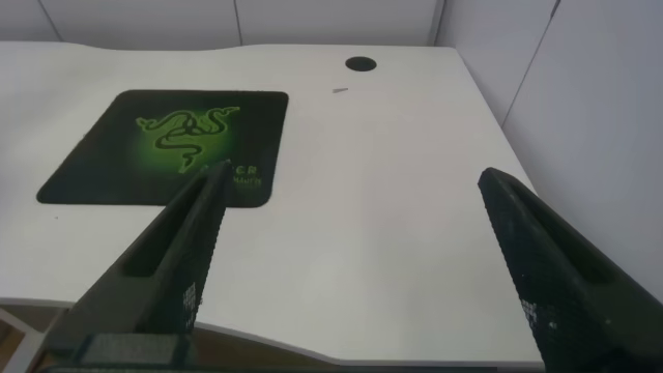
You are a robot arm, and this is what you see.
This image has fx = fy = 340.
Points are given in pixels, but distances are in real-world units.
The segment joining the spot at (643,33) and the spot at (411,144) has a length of 24.9 cm.
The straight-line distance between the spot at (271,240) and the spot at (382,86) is 35.4 cm.
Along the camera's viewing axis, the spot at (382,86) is 57.6 cm out.
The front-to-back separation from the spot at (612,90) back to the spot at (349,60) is 31.2 cm.
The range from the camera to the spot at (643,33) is 29.5 cm.
